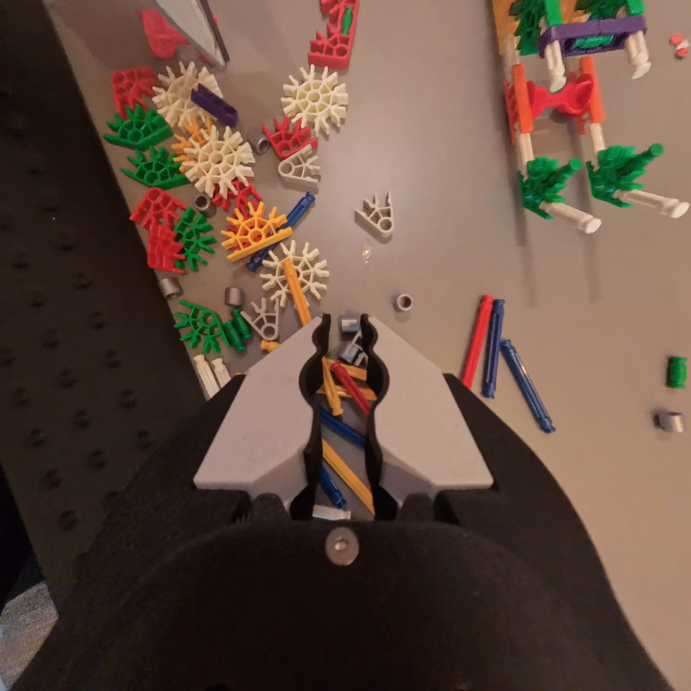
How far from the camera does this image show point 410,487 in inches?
2.65

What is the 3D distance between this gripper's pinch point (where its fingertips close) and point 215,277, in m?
0.080

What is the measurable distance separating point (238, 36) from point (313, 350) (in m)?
0.204

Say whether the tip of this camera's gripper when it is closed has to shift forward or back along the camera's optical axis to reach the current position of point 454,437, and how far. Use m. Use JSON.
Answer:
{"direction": "back", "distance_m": 0.079}

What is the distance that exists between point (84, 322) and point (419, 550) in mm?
179

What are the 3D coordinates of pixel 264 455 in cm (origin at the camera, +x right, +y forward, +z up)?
(-1.9, 6.8, -2.6)

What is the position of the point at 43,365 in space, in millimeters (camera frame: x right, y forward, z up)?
(-150, 144, -10)

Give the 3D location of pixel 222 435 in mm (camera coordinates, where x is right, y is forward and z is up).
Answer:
(-31, 73, -23)

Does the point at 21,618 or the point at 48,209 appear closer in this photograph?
the point at 48,209

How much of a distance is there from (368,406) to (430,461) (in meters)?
0.084

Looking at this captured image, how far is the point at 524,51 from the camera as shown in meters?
0.148

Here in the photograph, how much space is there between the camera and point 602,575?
50 mm

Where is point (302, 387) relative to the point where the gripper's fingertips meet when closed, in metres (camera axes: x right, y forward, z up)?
(-0.014, -0.063, -0.028)

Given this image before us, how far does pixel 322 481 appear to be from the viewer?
15.6 centimetres

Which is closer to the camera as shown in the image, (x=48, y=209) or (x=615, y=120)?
(x=48, y=209)

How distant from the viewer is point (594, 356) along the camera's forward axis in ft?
0.538

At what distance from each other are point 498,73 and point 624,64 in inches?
2.90

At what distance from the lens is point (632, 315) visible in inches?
6.49

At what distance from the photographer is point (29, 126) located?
0.493ft

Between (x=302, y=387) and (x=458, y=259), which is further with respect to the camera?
(x=458, y=259)

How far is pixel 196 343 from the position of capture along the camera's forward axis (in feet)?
0.531

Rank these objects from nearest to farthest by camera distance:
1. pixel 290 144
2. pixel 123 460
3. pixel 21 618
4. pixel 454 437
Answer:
pixel 454 437 → pixel 123 460 → pixel 290 144 → pixel 21 618

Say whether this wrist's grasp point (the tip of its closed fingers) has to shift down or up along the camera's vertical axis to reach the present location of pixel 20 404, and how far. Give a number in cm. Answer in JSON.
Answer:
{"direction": "down", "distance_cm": 4.4}

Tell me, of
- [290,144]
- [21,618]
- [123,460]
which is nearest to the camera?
[123,460]

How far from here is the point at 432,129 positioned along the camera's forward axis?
17.0 centimetres

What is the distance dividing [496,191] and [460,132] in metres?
0.041

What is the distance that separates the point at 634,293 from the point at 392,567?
0.208m
